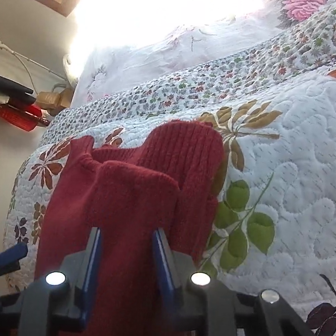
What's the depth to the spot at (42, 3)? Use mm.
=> 1590 mm
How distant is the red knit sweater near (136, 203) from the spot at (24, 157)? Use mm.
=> 2658 mm
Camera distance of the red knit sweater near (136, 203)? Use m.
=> 0.153 m
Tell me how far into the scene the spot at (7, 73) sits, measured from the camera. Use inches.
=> 81.9 in
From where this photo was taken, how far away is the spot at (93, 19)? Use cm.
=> 180.3 cm
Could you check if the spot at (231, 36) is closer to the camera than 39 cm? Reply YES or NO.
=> NO
